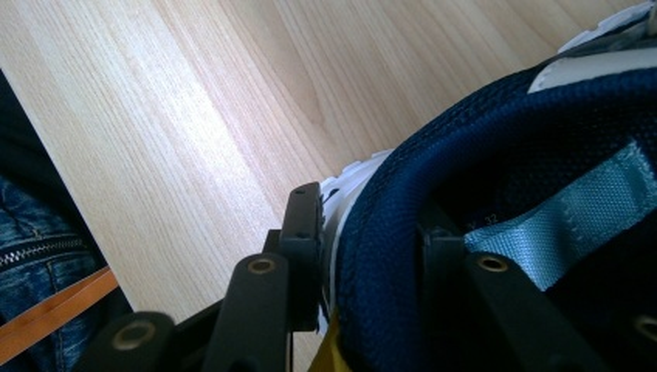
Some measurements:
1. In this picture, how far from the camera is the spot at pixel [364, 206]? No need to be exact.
3 inches
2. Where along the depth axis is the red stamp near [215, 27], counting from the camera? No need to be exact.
I can't tell, because I don't see any red stamp.
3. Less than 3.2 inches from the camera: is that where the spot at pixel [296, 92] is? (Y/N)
N
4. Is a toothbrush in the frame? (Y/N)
N
